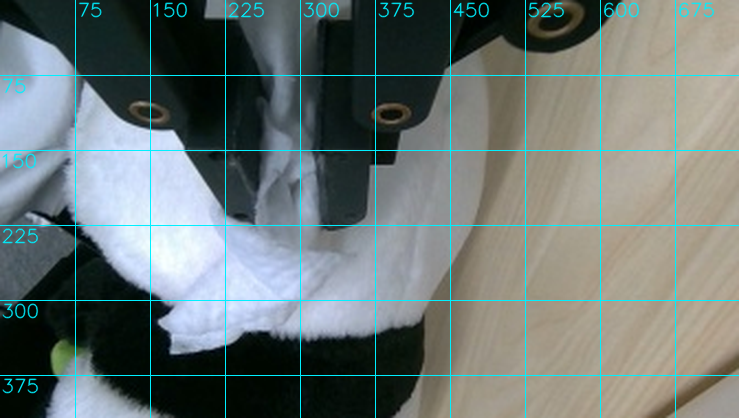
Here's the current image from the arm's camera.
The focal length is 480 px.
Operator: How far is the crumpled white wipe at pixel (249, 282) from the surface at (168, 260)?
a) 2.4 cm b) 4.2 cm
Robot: a
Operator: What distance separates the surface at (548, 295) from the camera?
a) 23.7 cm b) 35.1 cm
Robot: a
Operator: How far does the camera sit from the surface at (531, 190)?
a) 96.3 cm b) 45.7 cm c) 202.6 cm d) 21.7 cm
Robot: d
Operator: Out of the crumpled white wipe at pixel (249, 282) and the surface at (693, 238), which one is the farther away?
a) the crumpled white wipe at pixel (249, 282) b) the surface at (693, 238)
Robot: b
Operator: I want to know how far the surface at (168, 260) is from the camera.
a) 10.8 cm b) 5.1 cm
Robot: a
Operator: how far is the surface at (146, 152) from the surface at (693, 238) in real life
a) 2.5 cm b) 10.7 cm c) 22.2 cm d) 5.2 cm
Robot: c
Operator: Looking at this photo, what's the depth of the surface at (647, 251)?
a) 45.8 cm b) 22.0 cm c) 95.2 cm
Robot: b
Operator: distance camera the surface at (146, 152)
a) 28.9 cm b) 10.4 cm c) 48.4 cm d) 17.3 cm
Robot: b
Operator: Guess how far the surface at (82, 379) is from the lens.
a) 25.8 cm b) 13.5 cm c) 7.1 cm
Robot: b
